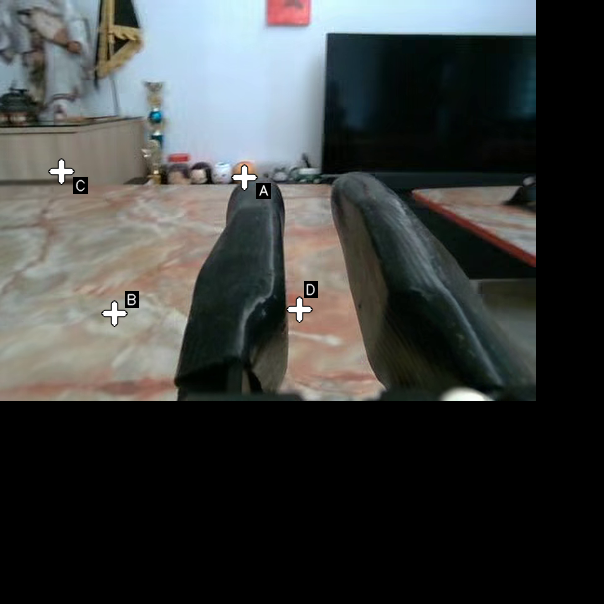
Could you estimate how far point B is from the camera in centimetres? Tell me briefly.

From where the picture was taken, point B is about 39.3cm away.

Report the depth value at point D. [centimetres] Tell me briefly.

The distance from the camera to point D is 40.1cm.

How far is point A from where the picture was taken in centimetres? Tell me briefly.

Point A is at a depth of 158.9cm.

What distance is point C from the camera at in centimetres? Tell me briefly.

The camera is separated from point C by 108.4cm.

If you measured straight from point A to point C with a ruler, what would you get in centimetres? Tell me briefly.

A straight line from point A to point C would be 75.4cm long.

